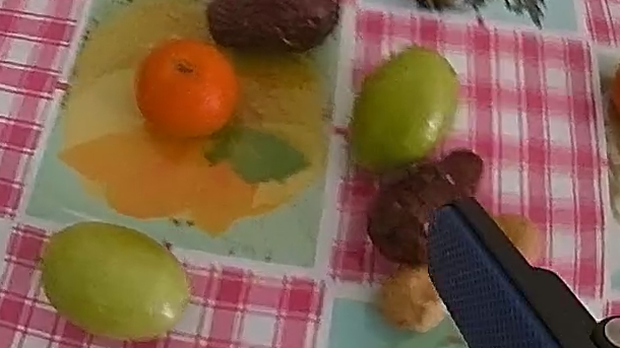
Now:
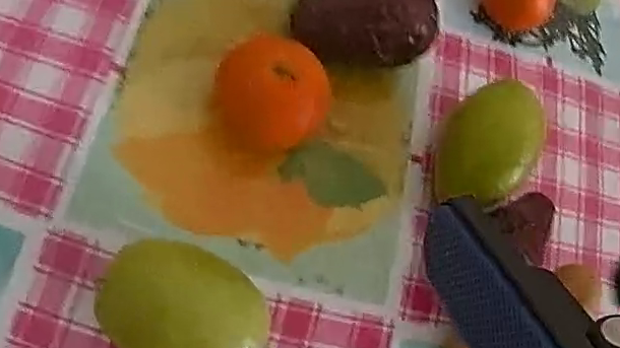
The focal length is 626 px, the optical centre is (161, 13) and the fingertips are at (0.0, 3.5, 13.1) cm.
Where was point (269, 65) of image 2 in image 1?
[172, 64]
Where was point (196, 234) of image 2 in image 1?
[136, 218]
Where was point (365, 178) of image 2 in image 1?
[288, 154]
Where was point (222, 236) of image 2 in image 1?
[158, 218]
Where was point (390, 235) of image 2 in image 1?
[315, 204]
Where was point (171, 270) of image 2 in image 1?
[91, 246]
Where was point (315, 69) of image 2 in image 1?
[218, 62]
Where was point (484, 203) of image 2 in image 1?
[401, 166]
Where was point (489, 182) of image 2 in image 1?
[397, 144]
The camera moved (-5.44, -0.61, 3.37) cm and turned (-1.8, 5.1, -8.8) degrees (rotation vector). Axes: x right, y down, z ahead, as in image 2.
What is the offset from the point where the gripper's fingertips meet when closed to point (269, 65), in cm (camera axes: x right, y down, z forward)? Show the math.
In image 1: (172, 64)
Lens distortion: small
With the camera's turn undone = (172, 64) rotated by (1.8, -5.1, 8.8) degrees = (110, 41)
Shift in x = 110 − 269 = -159 px
Pixels from centre = 110 − 161 = -51 px
Depth = (focal length × move right − pixels from centre × move ahead) / shift = (626 × (-5.44) − (-51) × 3.37) / (-159) = (-3405.44 − (-171.87)) / (-159) = -3233.57 / (-159) = 20.3 cm
Right of the camera = (x − centre x) × depth / focal length = (269 − 161) × 20.3 / 626 = 3.5 cm
Down from the camera = (y − centre y) × depth / focal length = (65 − 13) × 20.3 / 626 = 1.7 cm
From the fingertips = (right, down, depth) − fingertips = (3.5, 1.7, 20.3) − (0.0, 3.5, 13.1) = (3.5, -1.8, 7.2) cm
Between the fingers? no
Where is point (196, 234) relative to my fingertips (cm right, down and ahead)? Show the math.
In image 1: (136, 218)
Lens distortion: small
With the camera's turn undone = (136, 218) rotated by (1.8, -5.1, 8.8) degrees = (51, 188)
Shift in x = 51 − 196 = -145 px
Pixels from centre = 51 − 161 = -110 px
Depth = (focal length × move right − pixels from centre × move ahead) / shift = (626 × (-5.44) − (-110) × 3.37) / (-145) = (-3405.44 − (-370.7)) / (-145) = -3034.74 / (-145) = 20.9 cm
Right of the camera ≈ 1.2 cm
Down from the camera ≈ 7.8 cm
From the fingertips = (right, down, depth) − fingertips = (1.2, 7.8, 20.9) − (0.0, 3.5, 13.1) = (1.2, 4.3, 7.8) cm
Between the fingers? no
